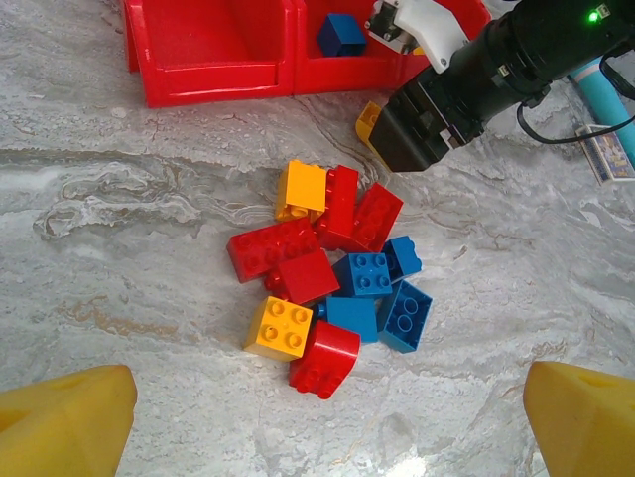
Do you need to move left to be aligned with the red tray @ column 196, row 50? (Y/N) Y
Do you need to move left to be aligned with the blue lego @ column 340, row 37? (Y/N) N
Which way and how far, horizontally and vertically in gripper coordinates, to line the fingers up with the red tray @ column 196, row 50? To line the gripper up with the red tray @ column 196, row 50 in its own frame, it should move 0.117 metres left and 0.075 metres up.
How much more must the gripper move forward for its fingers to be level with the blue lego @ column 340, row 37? 0.356 metres along the approach axis.
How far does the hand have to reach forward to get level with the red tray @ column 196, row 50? Around 0.315 metres forward.
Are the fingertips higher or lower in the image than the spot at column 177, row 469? In the image, the fingertips appear higher than the spot at column 177, row 469.
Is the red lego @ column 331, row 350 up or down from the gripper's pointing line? To aim directly at the red lego @ column 331, row 350, the end effector must shift, in its own frame, down.
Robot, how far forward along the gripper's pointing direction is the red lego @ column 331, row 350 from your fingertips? Around 0.127 metres to go.
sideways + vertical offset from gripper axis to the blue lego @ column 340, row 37 It's 0.013 metres right and 0.087 metres up in the gripper's frame.
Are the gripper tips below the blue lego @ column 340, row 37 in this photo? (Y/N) Y.
